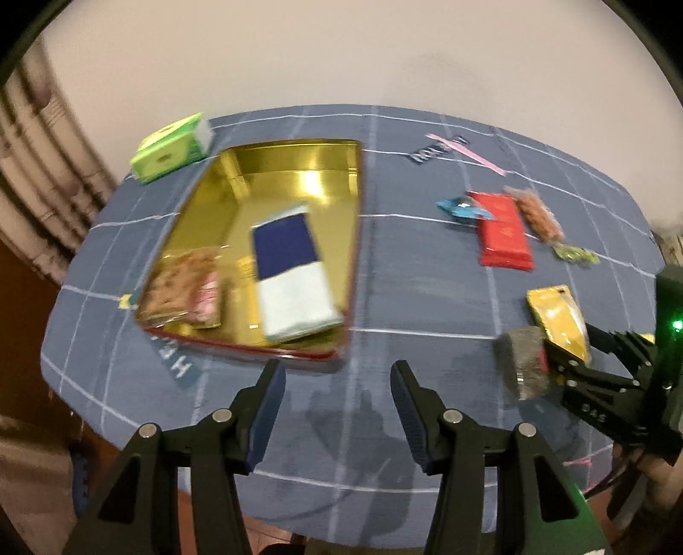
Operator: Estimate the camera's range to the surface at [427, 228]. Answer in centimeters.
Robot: Roughly 25.1 centimeters.
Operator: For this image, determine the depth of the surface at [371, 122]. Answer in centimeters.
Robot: Roughly 35.9 centimeters.
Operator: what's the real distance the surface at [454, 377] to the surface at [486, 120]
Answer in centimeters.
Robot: Roughly 48.1 centimeters.
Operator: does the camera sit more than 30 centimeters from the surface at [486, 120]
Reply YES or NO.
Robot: YES.
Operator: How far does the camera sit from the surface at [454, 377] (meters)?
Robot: Roughly 0.184 meters.
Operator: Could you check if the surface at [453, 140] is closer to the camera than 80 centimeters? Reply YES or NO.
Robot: YES.
